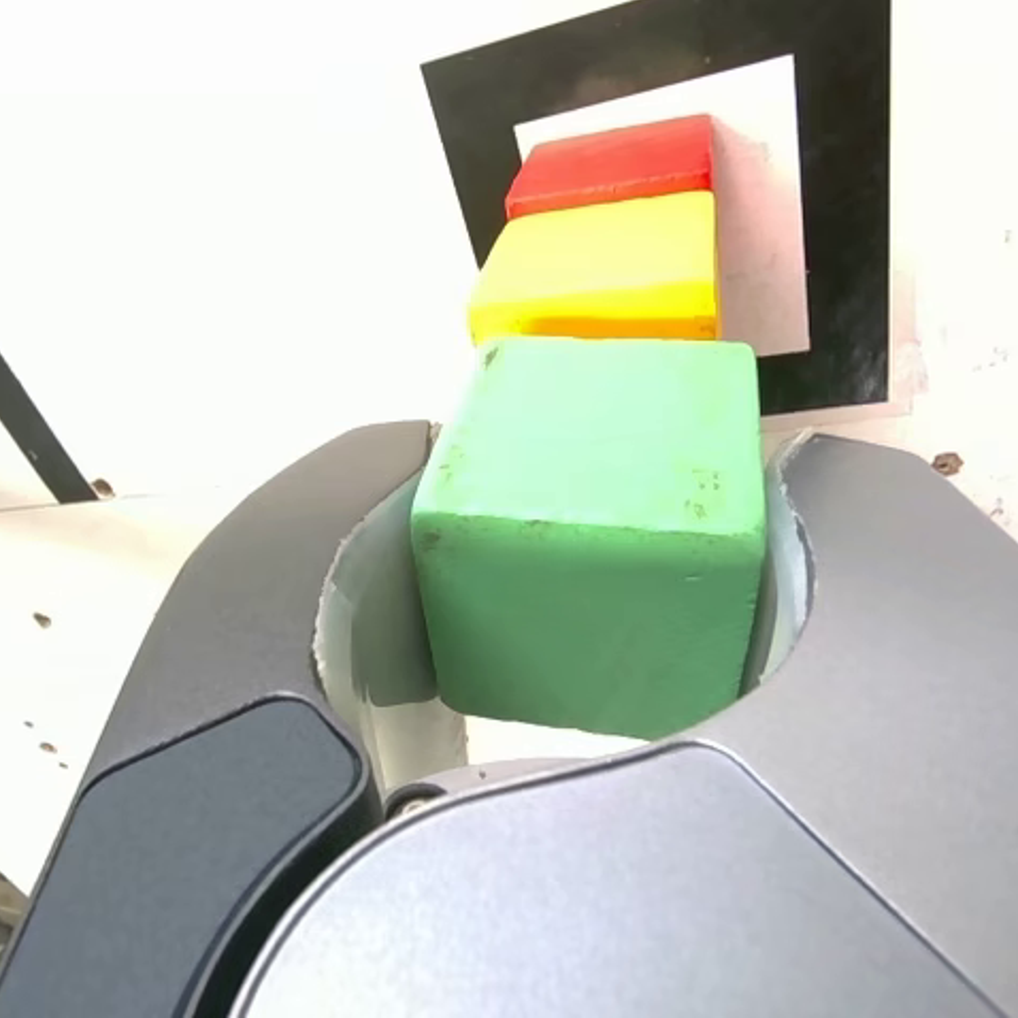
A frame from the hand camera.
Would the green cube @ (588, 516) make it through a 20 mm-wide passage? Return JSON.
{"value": false}
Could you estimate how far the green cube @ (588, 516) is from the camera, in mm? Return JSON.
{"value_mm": 92}
